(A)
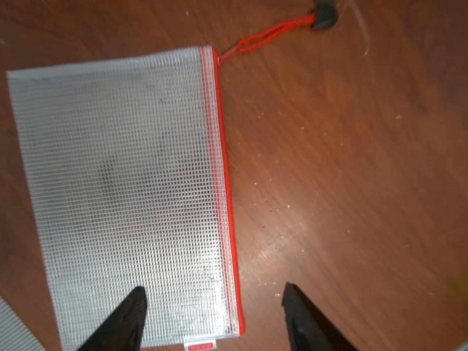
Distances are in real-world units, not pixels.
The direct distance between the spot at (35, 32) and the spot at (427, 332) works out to 17 in.
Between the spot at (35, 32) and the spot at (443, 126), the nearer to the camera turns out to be the spot at (35, 32).
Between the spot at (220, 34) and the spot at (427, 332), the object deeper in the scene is the spot at (427, 332).
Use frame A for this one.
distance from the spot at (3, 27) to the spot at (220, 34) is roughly 7 in
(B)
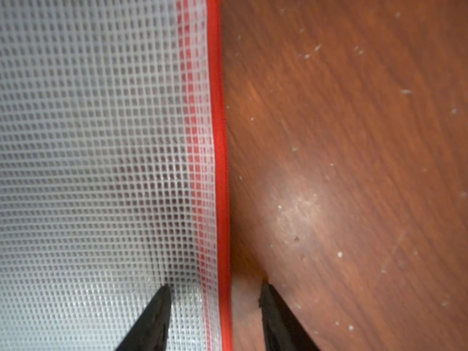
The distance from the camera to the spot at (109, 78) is 3 in.
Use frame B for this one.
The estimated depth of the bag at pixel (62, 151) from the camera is 3 in.
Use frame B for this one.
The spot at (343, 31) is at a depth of 3 in.
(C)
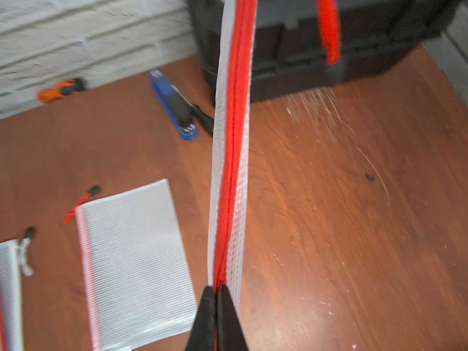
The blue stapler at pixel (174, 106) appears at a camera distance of 14 in.
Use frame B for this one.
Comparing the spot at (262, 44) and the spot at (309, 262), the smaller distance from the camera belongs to the spot at (262, 44).
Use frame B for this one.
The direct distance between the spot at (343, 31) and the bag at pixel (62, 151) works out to 5 in.
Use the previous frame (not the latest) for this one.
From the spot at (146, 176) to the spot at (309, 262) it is 3 in.
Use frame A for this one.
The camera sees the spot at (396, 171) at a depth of 7 in.
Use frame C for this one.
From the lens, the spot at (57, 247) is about 13 in away.
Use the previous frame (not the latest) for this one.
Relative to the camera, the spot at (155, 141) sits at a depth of 3 in.
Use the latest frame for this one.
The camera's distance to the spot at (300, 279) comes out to 14 in.
